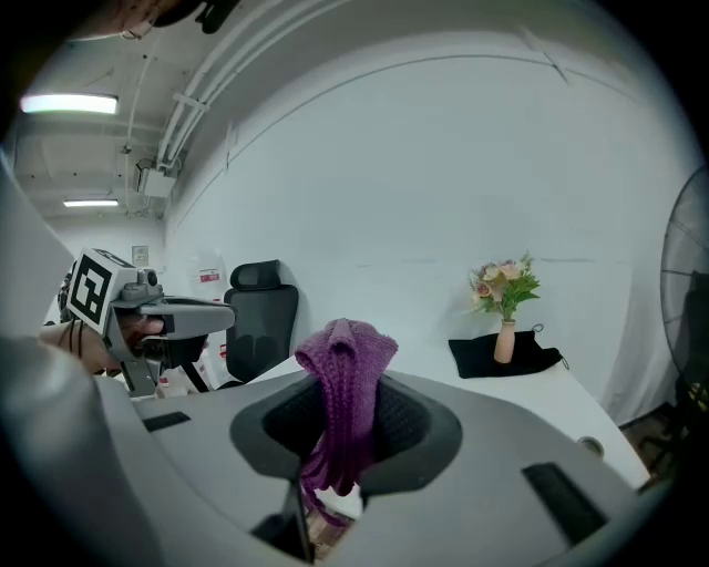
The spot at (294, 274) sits 88.8 cm from the camera.
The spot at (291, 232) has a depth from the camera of 86.0 cm.
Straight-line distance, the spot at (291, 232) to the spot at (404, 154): 66.5 cm.
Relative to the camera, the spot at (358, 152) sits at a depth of 64.5 cm.
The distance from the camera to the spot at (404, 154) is 56.7 cm.
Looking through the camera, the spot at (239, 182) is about 104.7 cm away.
